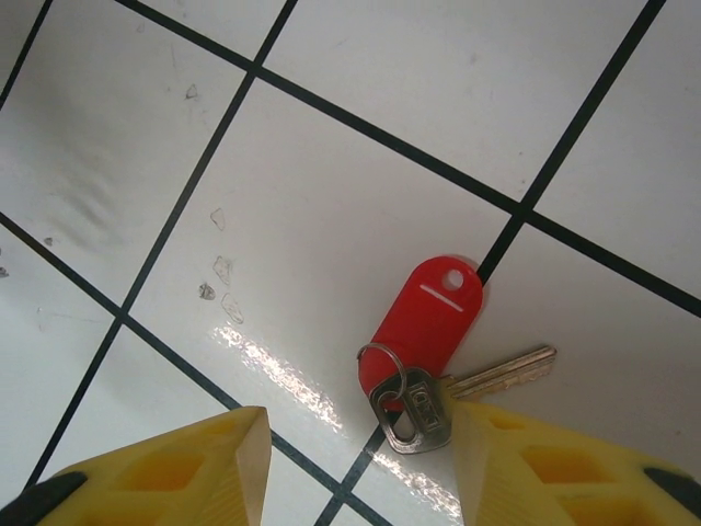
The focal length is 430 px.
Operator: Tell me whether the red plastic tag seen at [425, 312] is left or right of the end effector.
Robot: right
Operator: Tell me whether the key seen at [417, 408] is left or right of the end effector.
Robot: right
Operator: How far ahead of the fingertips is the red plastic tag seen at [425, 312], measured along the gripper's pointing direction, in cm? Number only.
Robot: 3.9
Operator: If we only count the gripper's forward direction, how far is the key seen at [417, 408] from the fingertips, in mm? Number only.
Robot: 26
